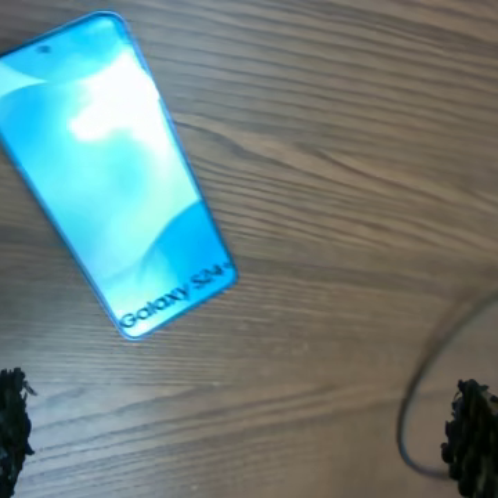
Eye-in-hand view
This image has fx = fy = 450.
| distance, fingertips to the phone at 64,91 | 7 in |
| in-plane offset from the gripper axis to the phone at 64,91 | left by 3 in and up by 2 in |
